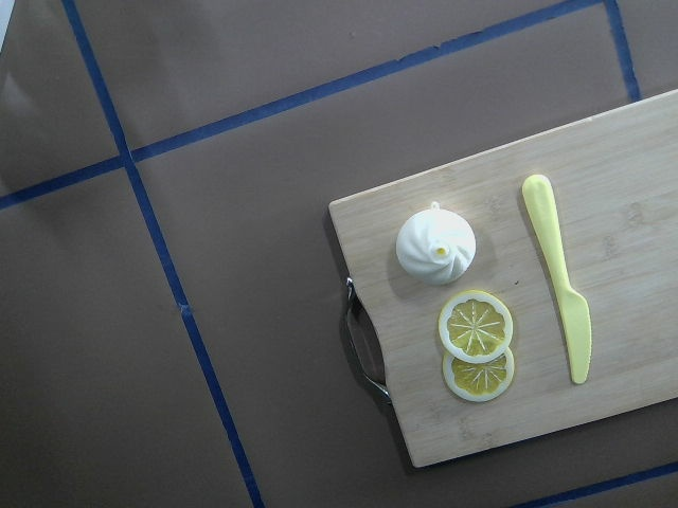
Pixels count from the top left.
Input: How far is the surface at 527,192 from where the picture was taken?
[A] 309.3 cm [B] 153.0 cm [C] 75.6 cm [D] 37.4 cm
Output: [D]
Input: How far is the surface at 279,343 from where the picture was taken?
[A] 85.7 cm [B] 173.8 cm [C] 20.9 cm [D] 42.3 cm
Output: [D]
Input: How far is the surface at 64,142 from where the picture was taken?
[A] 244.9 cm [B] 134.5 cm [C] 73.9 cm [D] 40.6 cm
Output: [D]
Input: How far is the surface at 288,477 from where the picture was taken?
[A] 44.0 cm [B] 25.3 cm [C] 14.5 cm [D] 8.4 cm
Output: [A]
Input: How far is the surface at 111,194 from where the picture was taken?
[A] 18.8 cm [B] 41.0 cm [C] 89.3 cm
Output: [B]
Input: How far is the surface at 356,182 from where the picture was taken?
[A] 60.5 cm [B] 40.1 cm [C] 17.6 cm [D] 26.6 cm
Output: [B]
